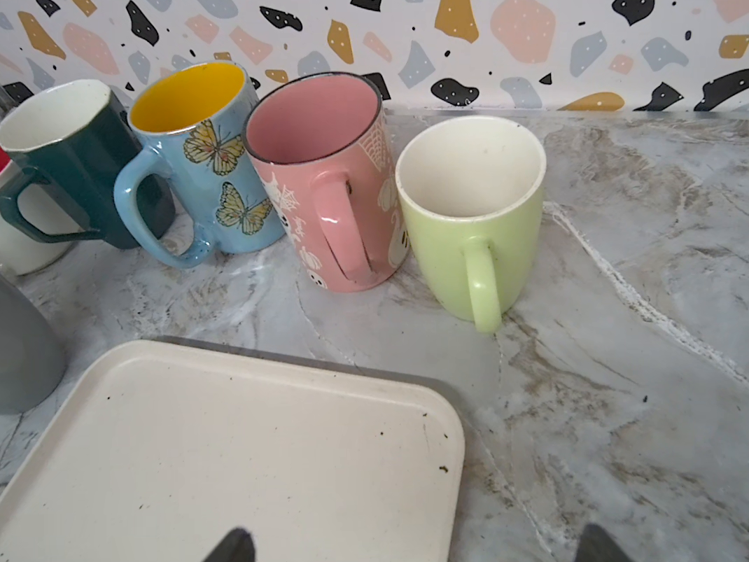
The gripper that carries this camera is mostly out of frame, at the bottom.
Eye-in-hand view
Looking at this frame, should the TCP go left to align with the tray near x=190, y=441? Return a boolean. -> True
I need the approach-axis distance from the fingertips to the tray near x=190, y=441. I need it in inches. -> The tray near x=190, y=441: 6.4 inches.
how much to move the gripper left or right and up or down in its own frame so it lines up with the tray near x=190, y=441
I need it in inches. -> It's 5.5 inches to the left and 5.1 inches down.
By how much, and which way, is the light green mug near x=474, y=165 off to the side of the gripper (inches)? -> Estimate: 1.6 inches to the right.
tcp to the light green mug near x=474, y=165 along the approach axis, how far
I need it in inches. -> 9.1 inches.
